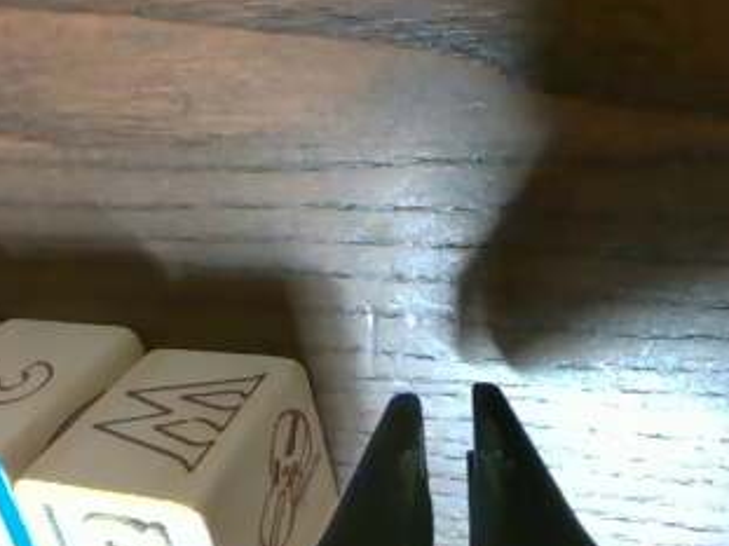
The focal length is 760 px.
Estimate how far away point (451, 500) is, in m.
0.12
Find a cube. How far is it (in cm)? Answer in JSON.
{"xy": [179, 495], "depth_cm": 9.2}
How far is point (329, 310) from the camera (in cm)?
11.1
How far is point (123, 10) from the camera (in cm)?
10.2
